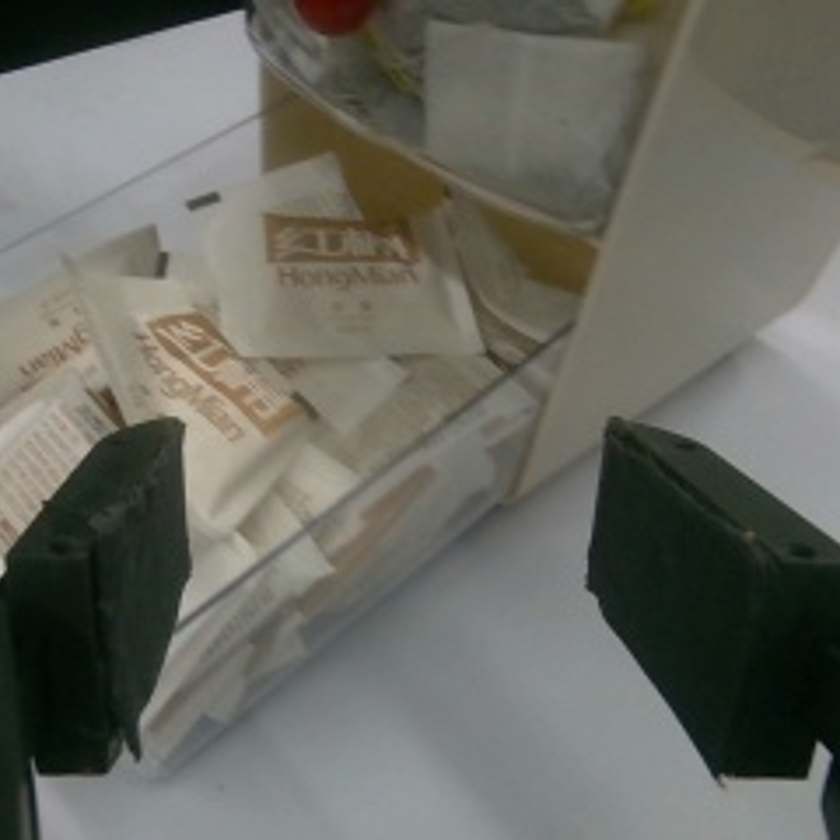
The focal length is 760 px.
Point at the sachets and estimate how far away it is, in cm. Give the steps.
Pixel: (281, 278)
Edge pixels: (201, 255), (446, 255)
Size in pixels = 446 - 201 = 245 px
Real size ~ 6.8 cm
Depth = focal length * real size / size in pixels = 760 * 6.8 / 245 = 21.1 cm
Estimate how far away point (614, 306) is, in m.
0.17
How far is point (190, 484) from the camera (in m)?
0.16
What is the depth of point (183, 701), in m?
0.17
